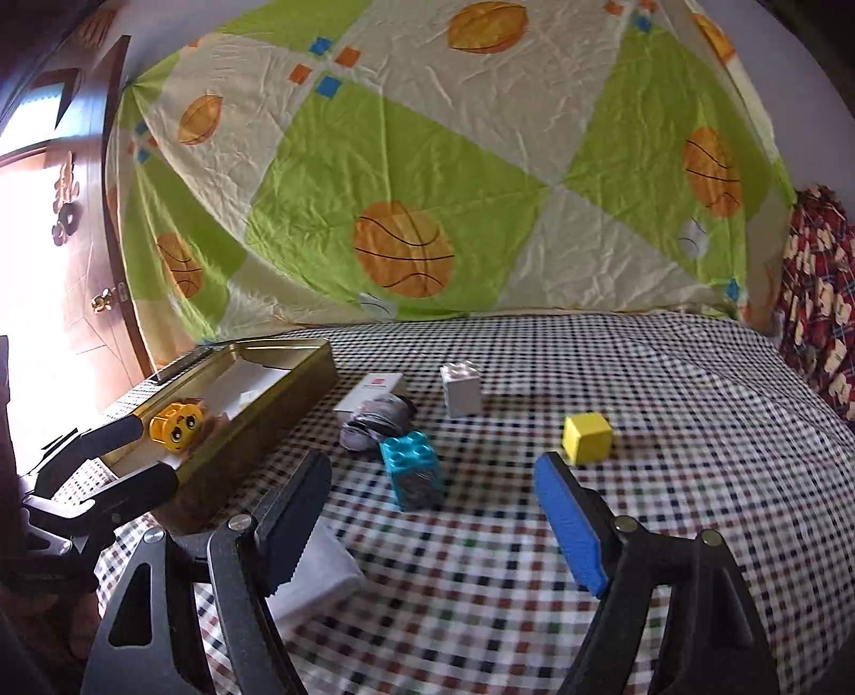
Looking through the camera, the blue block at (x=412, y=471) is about 191 mm away.
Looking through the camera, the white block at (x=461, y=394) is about 287 mm away.
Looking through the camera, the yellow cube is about 206 mm away.
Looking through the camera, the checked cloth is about 178 mm away.
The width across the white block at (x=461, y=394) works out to 33 mm.
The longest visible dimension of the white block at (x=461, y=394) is 50 mm.
